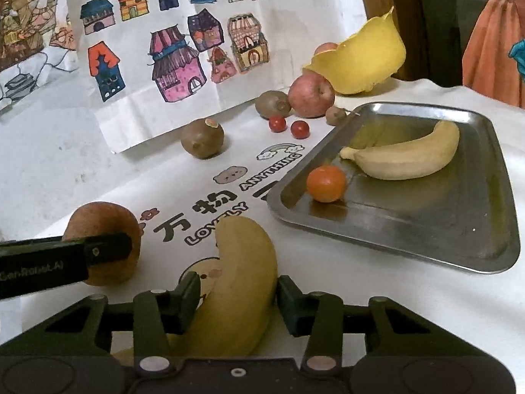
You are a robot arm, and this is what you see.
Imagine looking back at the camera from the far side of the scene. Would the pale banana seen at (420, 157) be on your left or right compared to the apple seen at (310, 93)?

left

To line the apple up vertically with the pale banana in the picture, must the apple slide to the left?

no

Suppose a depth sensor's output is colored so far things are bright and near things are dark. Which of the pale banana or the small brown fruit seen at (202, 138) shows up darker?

the pale banana

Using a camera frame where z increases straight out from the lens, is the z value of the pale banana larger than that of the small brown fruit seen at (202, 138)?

no

